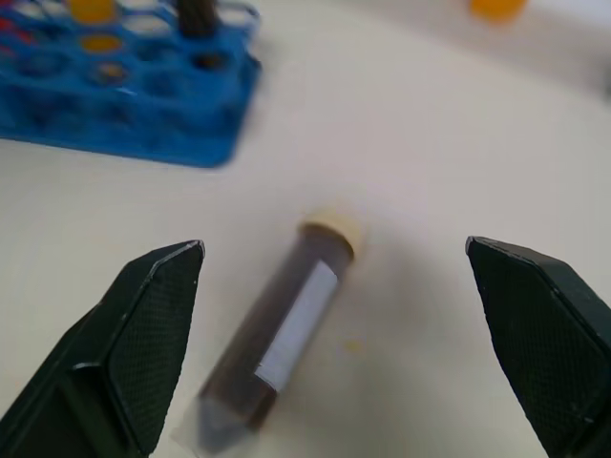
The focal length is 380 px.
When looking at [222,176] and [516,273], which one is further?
[222,176]

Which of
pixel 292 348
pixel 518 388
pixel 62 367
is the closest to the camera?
pixel 62 367

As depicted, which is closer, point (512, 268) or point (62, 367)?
point (62, 367)

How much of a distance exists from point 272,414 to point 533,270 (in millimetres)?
115

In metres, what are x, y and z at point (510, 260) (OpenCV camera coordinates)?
(0.045, 0.006, 0.081)

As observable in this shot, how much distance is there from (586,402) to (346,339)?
0.117 meters

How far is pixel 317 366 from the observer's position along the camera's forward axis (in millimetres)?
163

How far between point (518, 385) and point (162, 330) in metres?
0.072

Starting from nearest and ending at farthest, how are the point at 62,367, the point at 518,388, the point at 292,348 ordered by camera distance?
1. the point at 62,367
2. the point at 518,388
3. the point at 292,348

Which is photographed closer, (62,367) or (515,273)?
(62,367)

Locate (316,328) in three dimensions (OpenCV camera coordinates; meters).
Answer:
(0.008, 0.045, 0.174)

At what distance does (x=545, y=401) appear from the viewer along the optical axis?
68mm

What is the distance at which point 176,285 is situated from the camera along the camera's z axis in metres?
0.082

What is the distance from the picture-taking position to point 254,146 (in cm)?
25.5

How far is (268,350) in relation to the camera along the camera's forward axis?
163 mm

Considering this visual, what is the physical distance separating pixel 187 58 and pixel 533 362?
255mm

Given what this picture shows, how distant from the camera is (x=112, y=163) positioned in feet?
0.762

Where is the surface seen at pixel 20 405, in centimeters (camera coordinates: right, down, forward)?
(-3.9, 2.4, 5.2)

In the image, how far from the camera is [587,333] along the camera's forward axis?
0.197ft

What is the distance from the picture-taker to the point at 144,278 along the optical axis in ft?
0.233

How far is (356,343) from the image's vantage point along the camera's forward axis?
0.169m
